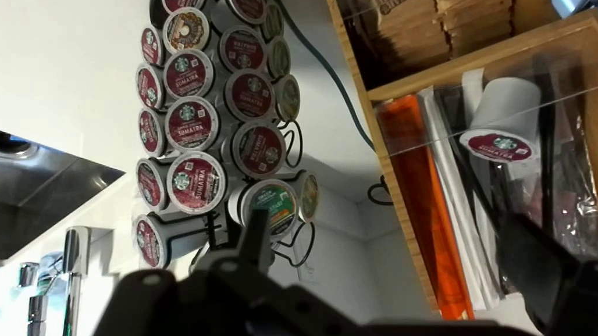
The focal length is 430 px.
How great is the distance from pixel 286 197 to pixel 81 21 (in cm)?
38.4

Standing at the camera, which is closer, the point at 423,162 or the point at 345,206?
the point at 423,162

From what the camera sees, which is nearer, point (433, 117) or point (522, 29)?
point (433, 117)

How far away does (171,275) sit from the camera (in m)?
0.109

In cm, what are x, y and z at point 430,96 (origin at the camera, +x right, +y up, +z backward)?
(9.6, 5.2, -31.1)

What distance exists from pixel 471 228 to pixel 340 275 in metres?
0.605

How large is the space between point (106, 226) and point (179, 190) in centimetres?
79.1

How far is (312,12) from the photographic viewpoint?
1.886ft

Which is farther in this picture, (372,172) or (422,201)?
(372,172)

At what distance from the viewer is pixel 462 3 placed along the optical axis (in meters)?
0.381

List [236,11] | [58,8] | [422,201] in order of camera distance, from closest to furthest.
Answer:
1. [422,201]
2. [236,11]
3. [58,8]

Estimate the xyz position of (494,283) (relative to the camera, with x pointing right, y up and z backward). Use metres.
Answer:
(0.169, -0.100, -0.366)

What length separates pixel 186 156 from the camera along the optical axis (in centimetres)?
34.3

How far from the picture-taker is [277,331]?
87 millimetres

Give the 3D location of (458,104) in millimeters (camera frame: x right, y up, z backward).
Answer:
(116, 46, -313)

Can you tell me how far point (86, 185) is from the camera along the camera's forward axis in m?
1.034

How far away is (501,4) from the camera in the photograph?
38.9cm

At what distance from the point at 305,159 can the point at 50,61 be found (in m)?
0.483

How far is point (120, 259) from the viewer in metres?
0.968

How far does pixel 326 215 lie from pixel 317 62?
43.7 centimetres

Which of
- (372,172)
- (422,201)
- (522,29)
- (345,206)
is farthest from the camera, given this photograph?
(345,206)

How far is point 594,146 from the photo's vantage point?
1.086 feet

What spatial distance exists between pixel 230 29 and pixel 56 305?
84.6 centimetres
